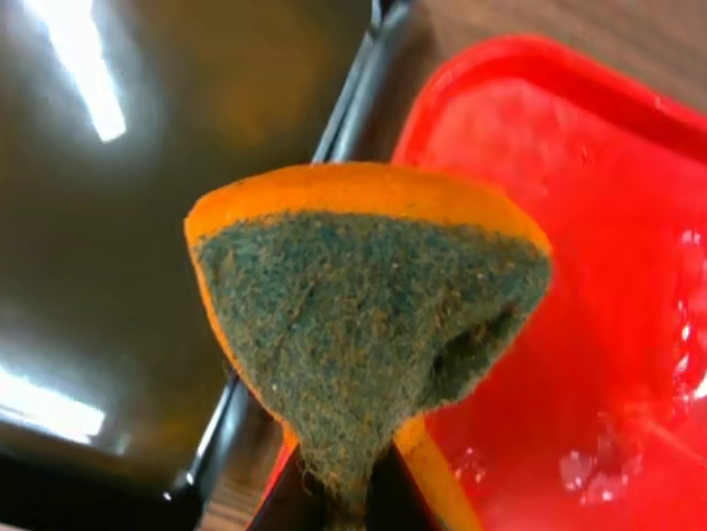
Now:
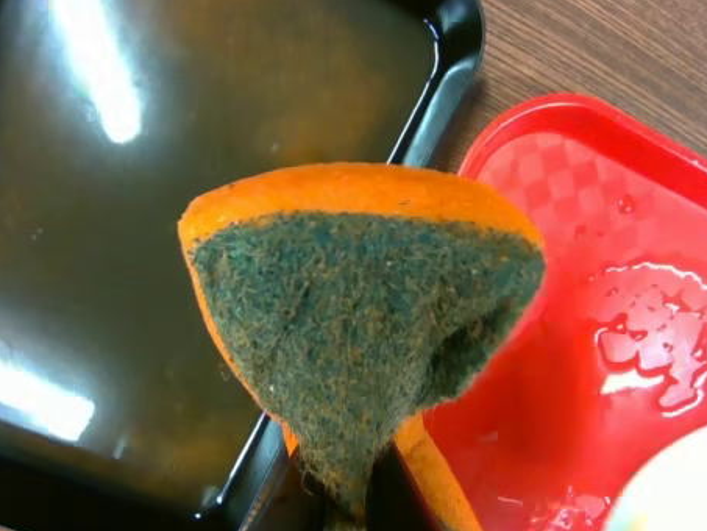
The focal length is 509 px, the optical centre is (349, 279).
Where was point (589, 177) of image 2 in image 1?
[548, 125]
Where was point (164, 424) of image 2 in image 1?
[129, 404]
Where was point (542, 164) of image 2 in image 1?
[498, 115]
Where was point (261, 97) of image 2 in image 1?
[199, 62]
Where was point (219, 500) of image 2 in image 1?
[189, 478]
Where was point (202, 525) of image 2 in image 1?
[175, 505]
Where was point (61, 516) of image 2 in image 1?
[28, 501]
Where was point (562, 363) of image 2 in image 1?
[535, 321]
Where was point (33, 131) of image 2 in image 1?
out of view
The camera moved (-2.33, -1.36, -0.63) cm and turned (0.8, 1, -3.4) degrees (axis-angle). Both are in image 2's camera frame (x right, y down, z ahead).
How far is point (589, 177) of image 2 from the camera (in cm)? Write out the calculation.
Match in image 1: (548, 125)
Lens distortion: small
Without the rotation = (548, 125) rotated by (-0.8, -1, 3.4) degrees = (546, 145)
Disparity in x = 546 - 589 = -43 px
Pixels from centre = 546 - 349 = 197 px
Depth = (focal length · move right - pixels from centre · move ahead) / disparity = (509 · (-2.33) - 197 · (-0.63)) / (-43) = (-1185.97 - (-124.11)) / (-43) = -1061.86 / (-43) = 24.7 cm
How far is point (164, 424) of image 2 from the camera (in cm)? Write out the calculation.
Match in image 1: (129, 404)
Lens distortion: small
Without the rotation = (129, 404) rotated by (-0.8, -1, 3.4) degrees = (110, 399)
Disparity in x = 110 - 164 = -54 px
Pixels from centre = 110 - 349 = -239 px
Depth = (focal length · move right - pixels from centre · move ahead) / disparity = (509 · (-2.33) - (-239) · (-0.63)) / (-54) = (-1185.97 - 150.57) / (-54) = -1336.54 / (-54) = 24.8 cm
